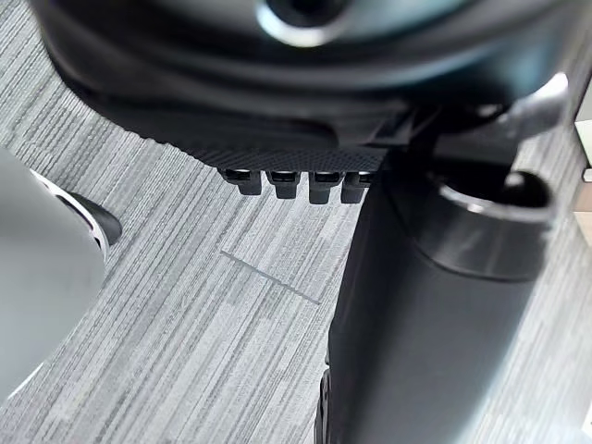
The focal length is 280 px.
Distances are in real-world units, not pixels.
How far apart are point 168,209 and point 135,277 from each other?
14.3cm

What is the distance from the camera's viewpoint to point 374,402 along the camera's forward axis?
53 mm

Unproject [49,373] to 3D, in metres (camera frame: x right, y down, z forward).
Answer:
(-0.461, 0.243, 0.484)

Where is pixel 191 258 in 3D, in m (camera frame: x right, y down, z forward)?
(-0.240, 0.044, 0.567)

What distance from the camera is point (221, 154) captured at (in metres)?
0.065

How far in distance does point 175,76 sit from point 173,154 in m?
0.558

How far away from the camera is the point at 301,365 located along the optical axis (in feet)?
2.386

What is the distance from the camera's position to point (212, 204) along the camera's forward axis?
0.570m

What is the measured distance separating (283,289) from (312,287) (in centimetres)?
8.0

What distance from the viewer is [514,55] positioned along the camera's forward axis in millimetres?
36

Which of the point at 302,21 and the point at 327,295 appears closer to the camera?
the point at 302,21

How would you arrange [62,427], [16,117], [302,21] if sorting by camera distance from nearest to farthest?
1. [302,21]
2. [16,117]
3. [62,427]

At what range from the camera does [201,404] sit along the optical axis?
618mm

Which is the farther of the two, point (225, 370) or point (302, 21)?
point (225, 370)

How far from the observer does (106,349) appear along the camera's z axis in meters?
0.520

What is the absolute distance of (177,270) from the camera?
55.7cm

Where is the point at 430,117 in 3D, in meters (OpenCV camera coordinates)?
(0.020, -0.019, 0.044)

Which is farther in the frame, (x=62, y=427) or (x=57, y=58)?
(x=62, y=427)

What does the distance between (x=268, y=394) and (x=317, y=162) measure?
0.758 m

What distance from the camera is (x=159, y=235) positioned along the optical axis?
21.10 inches

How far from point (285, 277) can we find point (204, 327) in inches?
8.17

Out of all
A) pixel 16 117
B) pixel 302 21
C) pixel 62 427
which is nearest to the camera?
pixel 302 21

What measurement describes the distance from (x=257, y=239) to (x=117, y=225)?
0.863ft
